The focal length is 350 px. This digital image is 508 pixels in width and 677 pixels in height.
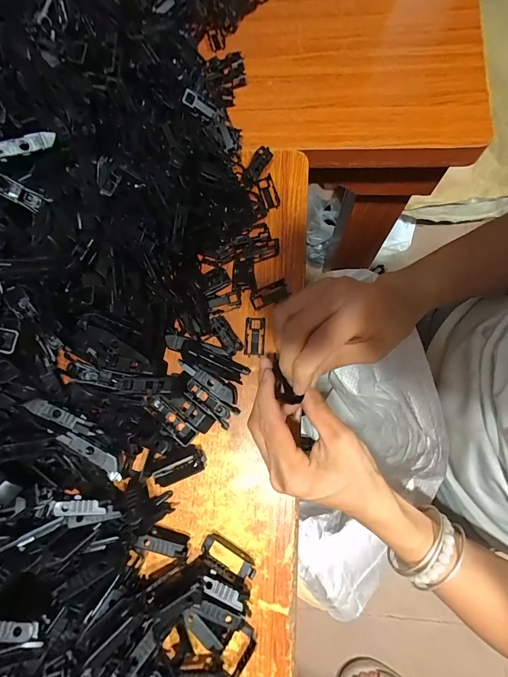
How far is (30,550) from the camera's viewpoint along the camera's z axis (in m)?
0.285

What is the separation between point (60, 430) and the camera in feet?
0.968

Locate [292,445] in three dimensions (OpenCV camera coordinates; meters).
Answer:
(0.026, 0.073, 0.234)

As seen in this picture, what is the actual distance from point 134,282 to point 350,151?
0.281 metres

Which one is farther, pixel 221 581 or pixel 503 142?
pixel 503 142

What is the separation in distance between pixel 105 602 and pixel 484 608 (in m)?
0.294

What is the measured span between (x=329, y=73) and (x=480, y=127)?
18.3 centimetres

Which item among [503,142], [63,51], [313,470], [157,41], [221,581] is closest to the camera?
[313,470]

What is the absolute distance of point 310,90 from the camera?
0.406 metres

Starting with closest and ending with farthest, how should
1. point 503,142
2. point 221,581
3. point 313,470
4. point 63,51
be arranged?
point 313,470 → point 221,581 → point 63,51 → point 503,142

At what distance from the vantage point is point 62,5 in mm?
342

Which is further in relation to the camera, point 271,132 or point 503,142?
point 503,142

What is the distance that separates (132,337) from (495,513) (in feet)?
1.259

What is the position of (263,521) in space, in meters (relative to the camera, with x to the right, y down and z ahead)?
(0.009, 0.167, 0.315)

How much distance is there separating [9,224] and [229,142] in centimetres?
22.6

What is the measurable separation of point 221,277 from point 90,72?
23.7 centimetres

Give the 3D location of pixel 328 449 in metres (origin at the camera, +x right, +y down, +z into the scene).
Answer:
(0.052, 0.078, 0.241)

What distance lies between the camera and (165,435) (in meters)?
0.323

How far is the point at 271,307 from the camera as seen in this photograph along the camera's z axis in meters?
0.353

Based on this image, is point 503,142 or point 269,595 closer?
point 269,595

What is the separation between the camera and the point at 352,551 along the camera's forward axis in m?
0.375

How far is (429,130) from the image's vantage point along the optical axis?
38.4cm

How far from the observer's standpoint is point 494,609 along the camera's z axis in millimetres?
255
